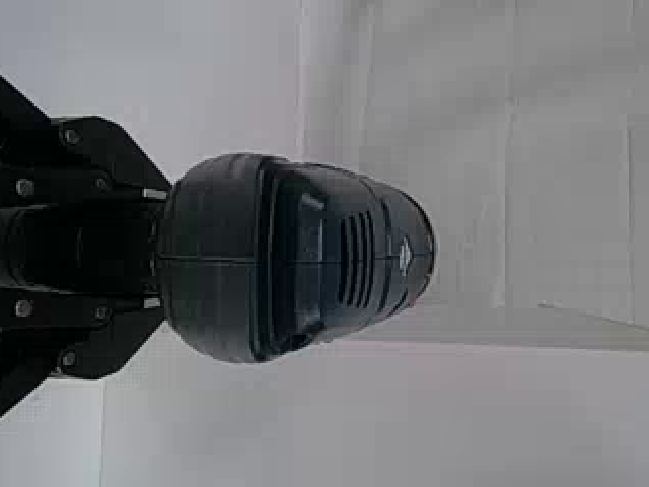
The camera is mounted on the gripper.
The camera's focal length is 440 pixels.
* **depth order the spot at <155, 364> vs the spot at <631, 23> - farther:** the spot at <631, 23>
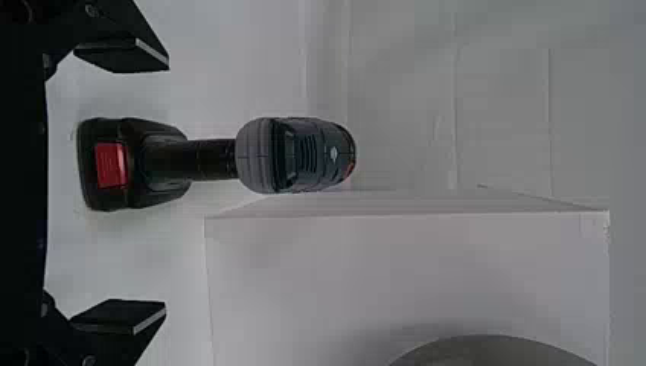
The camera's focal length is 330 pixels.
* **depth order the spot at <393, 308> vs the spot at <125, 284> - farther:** the spot at <393, 308>
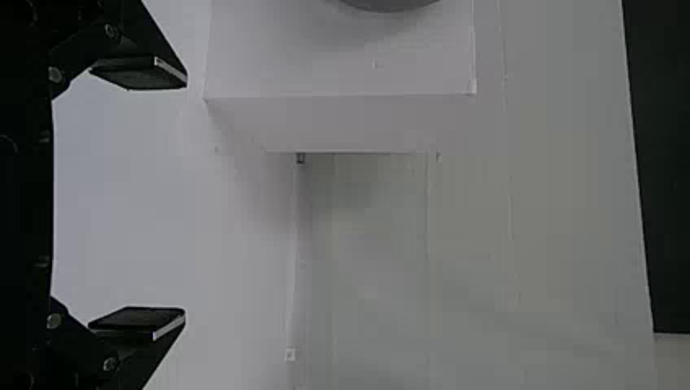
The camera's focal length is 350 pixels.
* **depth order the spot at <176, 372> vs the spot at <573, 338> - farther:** the spot at <573, 338>
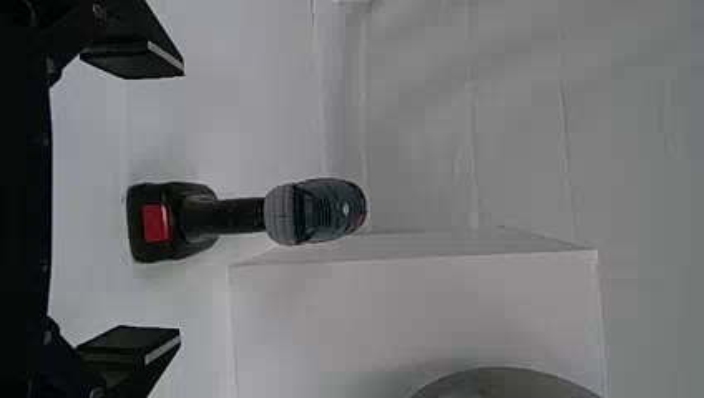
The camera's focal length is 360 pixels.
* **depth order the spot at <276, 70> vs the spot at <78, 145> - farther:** the spot at <276, 70>
